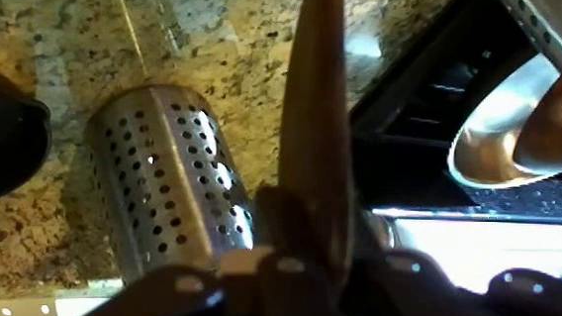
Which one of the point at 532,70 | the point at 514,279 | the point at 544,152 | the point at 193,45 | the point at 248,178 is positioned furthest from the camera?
the point at 248,178

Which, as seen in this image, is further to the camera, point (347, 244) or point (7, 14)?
point (7, 14)

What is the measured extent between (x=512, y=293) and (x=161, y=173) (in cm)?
43.1

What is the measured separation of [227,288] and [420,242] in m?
0.626

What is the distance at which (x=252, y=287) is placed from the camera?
122 mm

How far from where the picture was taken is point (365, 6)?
0.614 m

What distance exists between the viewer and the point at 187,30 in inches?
21.75

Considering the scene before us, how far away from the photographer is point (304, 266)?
0.412ft

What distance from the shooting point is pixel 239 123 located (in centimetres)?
66.8

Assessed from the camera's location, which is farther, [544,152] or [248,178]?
[248,178]

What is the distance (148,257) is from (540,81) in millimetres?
381

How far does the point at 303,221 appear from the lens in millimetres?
153

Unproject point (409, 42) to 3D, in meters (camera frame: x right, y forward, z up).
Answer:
(0.111, 0.672, 0.103)

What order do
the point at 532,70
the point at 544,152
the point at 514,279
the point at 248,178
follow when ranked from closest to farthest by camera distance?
1. the point at 514,279
2. the point at 544,152
3. the point at 532,70
4. the point at 248,178

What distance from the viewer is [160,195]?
52.7 centimetres

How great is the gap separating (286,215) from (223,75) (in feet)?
1.531

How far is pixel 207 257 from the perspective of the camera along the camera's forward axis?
508 mm

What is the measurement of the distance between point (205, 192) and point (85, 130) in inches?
5.21

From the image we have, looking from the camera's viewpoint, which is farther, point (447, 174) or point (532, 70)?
point (447, 174)

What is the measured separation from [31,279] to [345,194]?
0.535 m

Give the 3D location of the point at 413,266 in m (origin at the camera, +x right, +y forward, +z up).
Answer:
(0.023, 0.133, -0.019)

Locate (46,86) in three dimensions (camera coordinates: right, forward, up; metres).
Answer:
(-0.179, 0.537, 0.055)

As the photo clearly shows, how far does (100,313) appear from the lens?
109 millimetres
